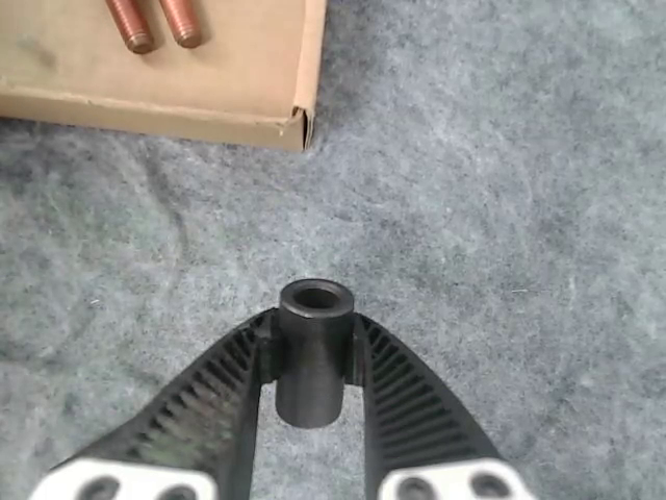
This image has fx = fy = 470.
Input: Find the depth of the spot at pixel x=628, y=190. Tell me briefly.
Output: Depth: 0.175 metres.
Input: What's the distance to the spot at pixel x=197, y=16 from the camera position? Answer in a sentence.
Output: The spot at pixel x=197, y=16 sits about 0.170 metres away.
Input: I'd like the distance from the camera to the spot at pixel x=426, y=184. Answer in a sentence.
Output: Its depth is about 0.172 metres.
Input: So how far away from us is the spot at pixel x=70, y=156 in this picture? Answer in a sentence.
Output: It's about 0.168 metres away.
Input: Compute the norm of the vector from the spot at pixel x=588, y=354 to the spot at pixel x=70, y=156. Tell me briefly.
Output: approx 0.198 metres
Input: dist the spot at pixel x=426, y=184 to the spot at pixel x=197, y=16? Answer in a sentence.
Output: I get 0.103 metres.
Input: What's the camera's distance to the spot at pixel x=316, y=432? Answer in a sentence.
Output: The spot at pixel x=316, y=432 sits about 0.163 metres away.
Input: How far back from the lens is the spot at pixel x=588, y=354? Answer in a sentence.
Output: The depth is 0.169 metres.
